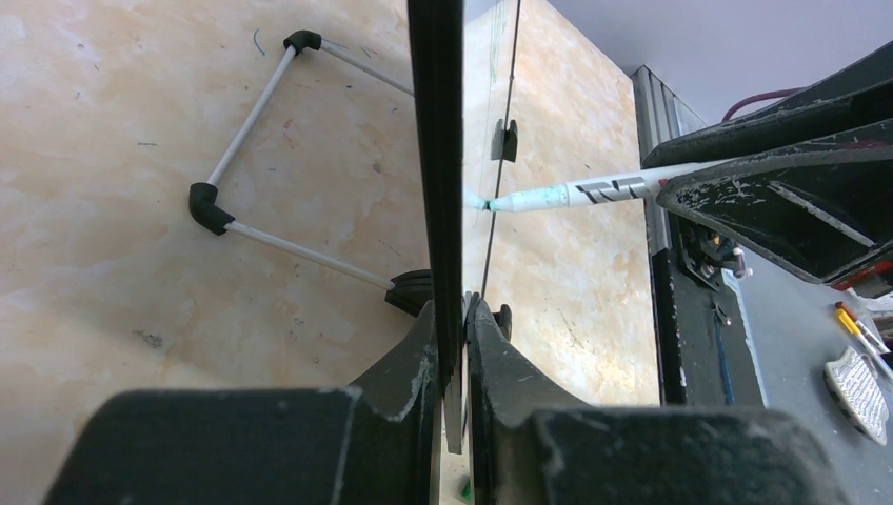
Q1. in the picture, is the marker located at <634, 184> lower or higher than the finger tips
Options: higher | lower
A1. higher

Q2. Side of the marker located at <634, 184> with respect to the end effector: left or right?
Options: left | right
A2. right

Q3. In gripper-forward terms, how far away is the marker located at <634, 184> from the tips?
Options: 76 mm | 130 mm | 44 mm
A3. 44 mm

